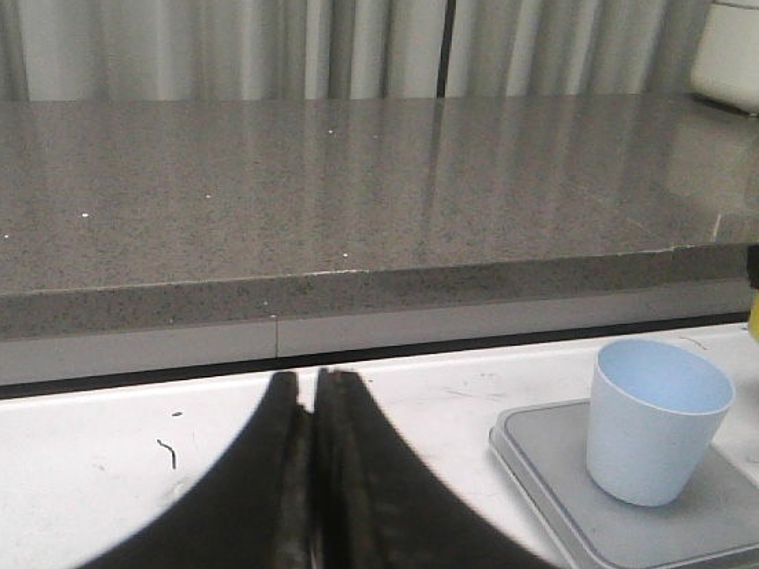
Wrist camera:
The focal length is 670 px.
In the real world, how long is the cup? 10.0 cm.
